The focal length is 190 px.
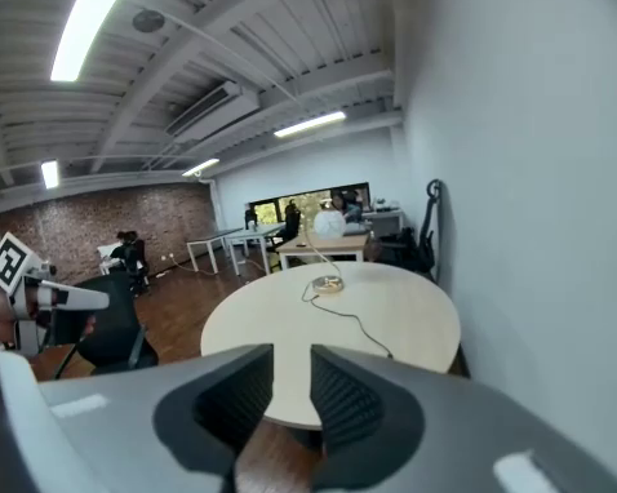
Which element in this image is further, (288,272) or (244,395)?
(288,272)

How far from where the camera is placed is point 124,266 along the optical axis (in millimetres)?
2949

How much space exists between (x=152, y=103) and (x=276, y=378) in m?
3.42

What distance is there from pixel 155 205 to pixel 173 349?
4424 mm

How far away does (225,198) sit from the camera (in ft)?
18.53

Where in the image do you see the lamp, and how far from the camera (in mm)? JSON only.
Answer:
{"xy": [329, 225], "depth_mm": 765}

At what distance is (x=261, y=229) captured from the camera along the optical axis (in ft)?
11.57

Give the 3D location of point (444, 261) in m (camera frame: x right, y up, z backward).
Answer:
(1.267, -0.124, -1.645)

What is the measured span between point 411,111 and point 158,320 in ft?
14.79

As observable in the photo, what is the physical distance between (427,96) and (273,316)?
208.5 cm

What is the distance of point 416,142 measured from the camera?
7.453 feet

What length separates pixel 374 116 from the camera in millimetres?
3070

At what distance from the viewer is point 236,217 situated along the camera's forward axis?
5.69 meters

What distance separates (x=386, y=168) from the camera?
3762 millimetres

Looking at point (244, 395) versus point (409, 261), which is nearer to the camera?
point (244, 395)

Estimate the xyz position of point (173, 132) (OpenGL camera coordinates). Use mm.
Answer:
(-2053, 1829, -2409)

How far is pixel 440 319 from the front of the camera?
0.55 metres

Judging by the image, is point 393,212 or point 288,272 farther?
point 393,212
